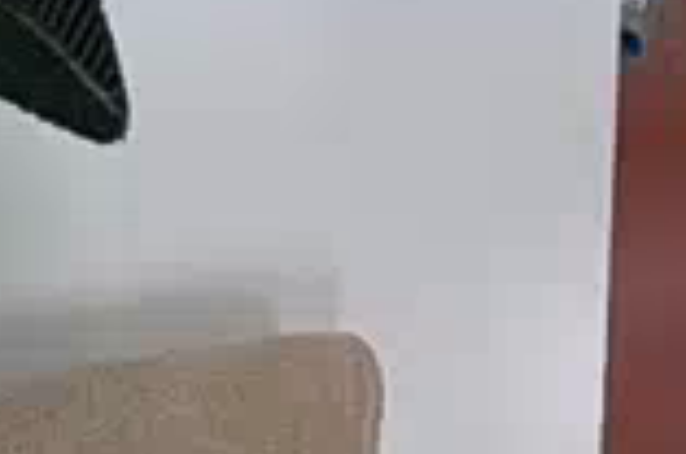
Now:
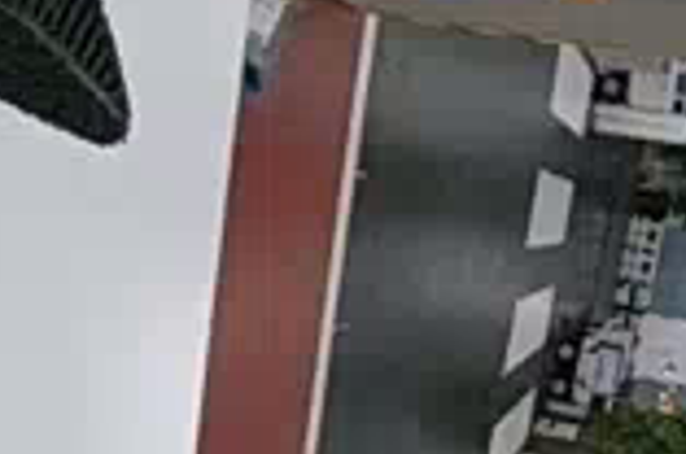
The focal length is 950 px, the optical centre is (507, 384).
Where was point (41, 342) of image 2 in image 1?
[444, 309]
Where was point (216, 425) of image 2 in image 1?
[621, 396]
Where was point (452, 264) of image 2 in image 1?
out of view
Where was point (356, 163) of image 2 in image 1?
out of view
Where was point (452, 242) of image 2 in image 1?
out of view
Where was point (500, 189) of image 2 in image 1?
out of view
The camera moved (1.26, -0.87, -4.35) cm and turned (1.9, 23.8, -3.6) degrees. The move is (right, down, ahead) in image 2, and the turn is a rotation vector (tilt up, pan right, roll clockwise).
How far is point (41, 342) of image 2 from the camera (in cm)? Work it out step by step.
In image 1: (444, 309)
Lens distortion: small
Corrected for the turn = (444, 309) rotated by (-1.9, -23.8, 3.6) degrees = (16, 316)
Disparity in y = 316 − 342 = -26 px
Pixels from centre = 316 − 384 = -68 px
Depth = (focal length × move down − pixels from centre × move ahead) ÷ disparity = (950 × (-0.87) − (-68) × (-4.35)) ÷ (-26) = (-826.5 − 295.8) ÷ (-26) = -1122.3 ÷ (-26) = 43.2 cm
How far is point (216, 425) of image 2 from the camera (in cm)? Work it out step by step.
In image 1: (621, 396)
Lens distortion: small
Corrected for the turn = (621, 396) rotated by (-1.9, -23.8, 3.6) degrees = (215, 424)
Disparity in x = 215 − 216 = -1 px, too small to triangulate
Depth by eye ≈ 261.7 cm
